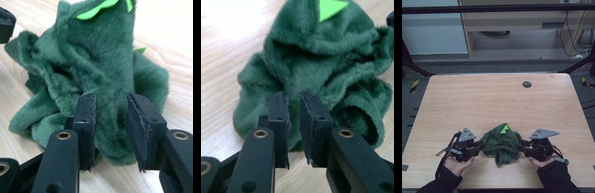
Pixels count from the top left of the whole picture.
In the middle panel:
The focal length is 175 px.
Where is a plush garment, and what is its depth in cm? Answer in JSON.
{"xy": [328, 68], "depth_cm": 13.3}
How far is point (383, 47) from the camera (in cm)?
15.0
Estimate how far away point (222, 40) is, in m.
0.23
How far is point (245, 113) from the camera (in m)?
0.14
